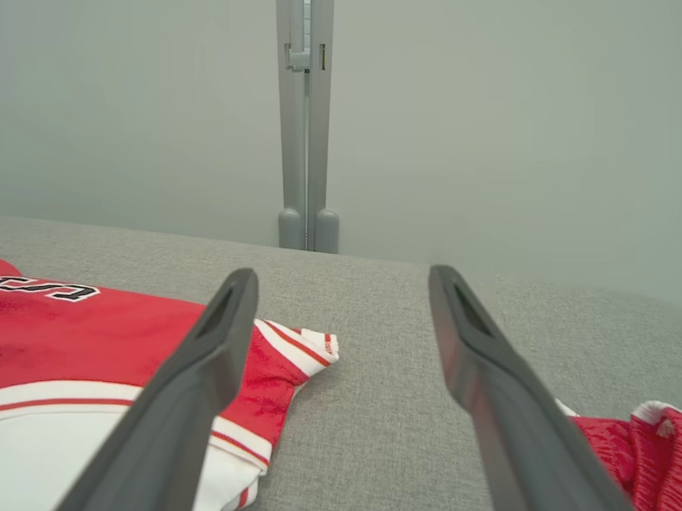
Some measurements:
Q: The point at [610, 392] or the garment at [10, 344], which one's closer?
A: The garment at [10, 344].
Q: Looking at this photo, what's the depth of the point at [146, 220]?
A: 0.718 meters.
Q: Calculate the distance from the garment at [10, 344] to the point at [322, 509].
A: 0.179 meters.
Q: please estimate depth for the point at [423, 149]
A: 0.595 meters.
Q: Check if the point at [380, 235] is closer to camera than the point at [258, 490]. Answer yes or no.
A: No.
